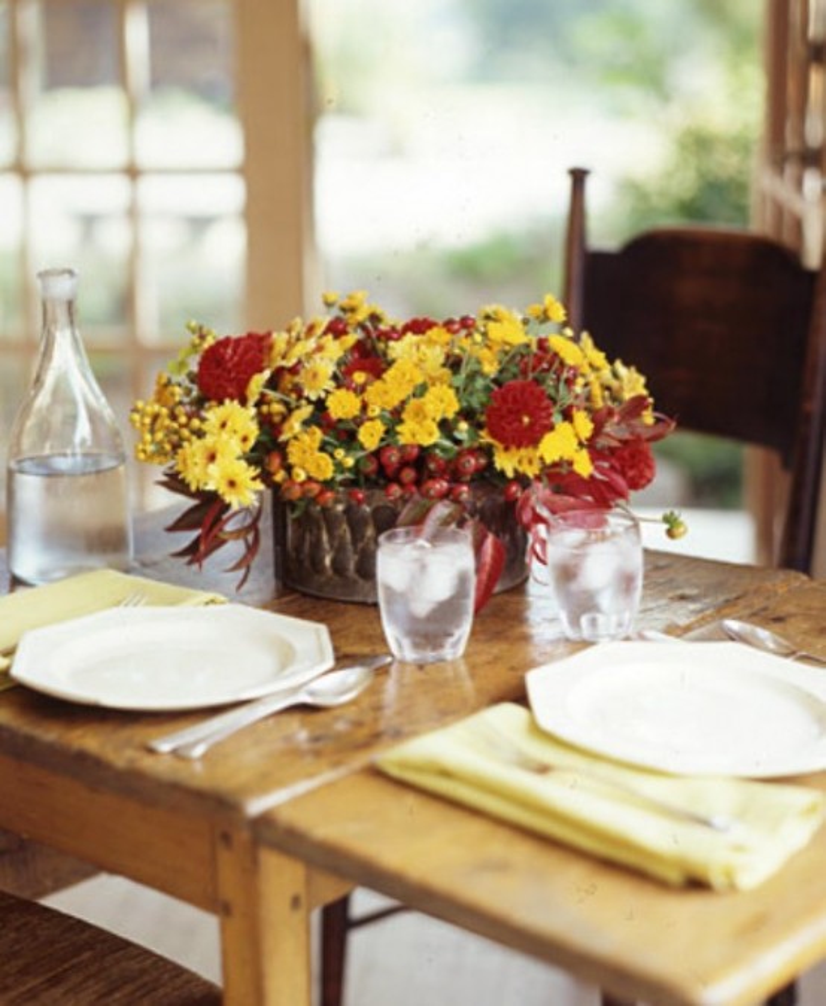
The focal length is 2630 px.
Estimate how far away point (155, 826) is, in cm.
189.7
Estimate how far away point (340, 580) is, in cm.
224.5
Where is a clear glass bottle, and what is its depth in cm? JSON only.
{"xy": [66, 456], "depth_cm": 238.0}
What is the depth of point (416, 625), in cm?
206.8
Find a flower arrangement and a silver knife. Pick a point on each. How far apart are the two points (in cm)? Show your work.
Flower arrangement: at (395, 418), depth ≈ 218.9 cm
Silver knife: at (242, 714), depth ≈ 193.2 cm
Offset across the image ≈ 25.2 cm
Depth offset = 218.9 − 193.2 = 25.7 cm
Straight-line distance = √(offset across the image² + depth offset²) = √(25.2² + 25.7²) = 36.0 cm
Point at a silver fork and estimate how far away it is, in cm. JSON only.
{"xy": [616, 784], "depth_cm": 179.6}
